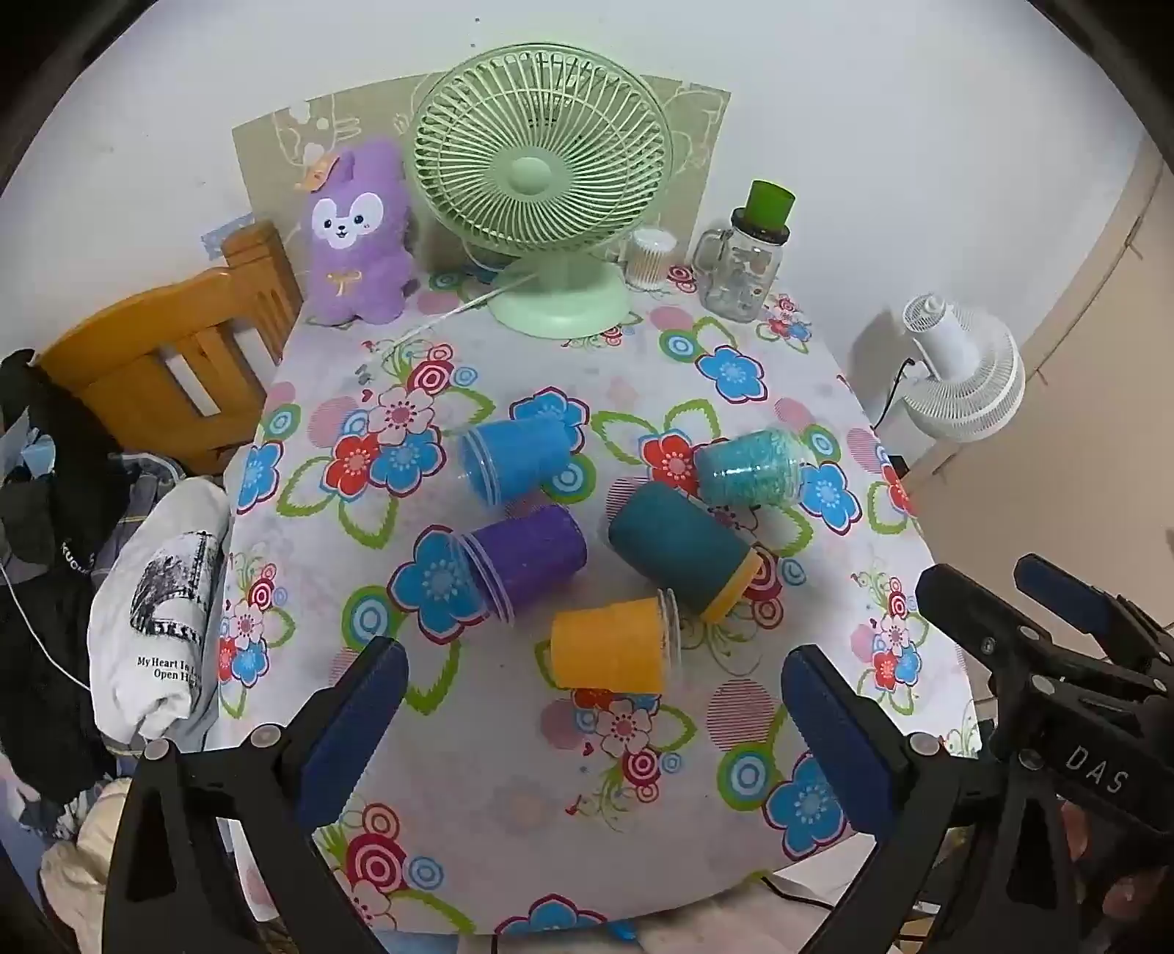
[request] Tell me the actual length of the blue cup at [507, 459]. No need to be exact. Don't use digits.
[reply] nine centimetres
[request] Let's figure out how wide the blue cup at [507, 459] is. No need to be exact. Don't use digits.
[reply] six centimetres
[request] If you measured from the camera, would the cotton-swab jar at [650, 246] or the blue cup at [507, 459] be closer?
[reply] the blue cup
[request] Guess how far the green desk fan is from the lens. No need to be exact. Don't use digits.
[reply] twenty-five centimetres
